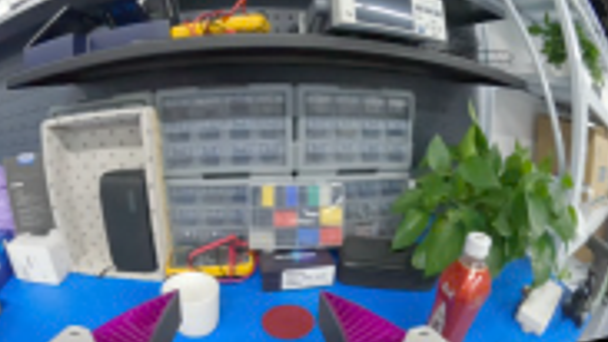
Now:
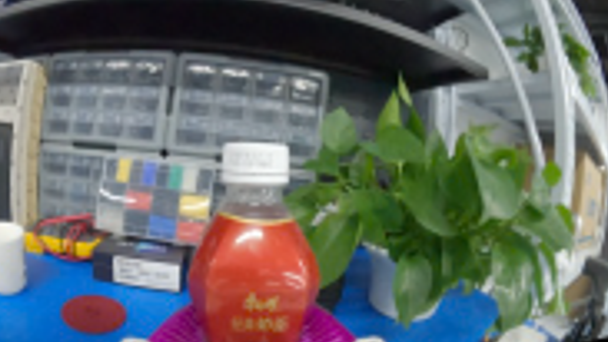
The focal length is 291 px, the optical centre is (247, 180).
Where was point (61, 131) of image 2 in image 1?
[185, 166]
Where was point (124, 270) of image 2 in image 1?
[291, 279]
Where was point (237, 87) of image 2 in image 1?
[348, 112]
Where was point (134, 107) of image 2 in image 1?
[261, 138]
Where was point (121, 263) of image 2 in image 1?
[289, 275]
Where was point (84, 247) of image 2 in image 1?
[243, 267]
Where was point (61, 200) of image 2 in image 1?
[195, 227]
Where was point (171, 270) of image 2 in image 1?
[327, 270]
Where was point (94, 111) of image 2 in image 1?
[220, 144]
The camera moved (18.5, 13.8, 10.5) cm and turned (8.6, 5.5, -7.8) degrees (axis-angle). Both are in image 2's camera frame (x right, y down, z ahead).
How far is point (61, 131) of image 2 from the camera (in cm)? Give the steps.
In image 1: (185, 166)
Lens distortion: too large to triangulate
Estimated depth ≈ 48.6 cm
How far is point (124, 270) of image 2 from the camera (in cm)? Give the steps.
In image 1: (291, 279)
Lens distortion: too large to triangulate
Estimated depth ≈ 39.2 cm
